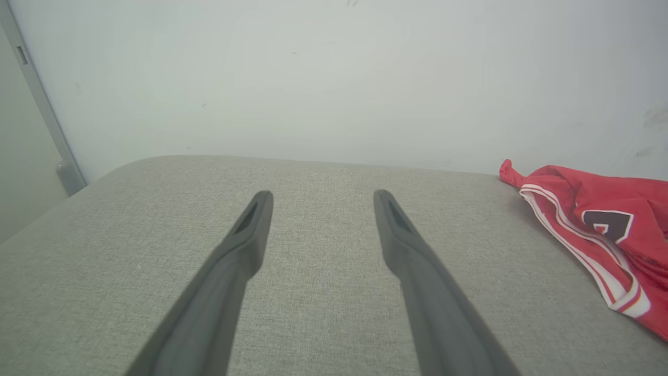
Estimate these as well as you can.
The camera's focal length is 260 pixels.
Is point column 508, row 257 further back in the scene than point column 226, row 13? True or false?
False
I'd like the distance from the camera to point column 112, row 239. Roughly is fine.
26cm
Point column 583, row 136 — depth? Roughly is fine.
57cm
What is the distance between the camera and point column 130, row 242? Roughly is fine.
26cm
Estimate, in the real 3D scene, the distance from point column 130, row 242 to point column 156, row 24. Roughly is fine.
47cm
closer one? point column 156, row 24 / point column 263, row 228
Point column 263, row 228
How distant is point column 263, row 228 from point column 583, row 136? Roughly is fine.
79cm
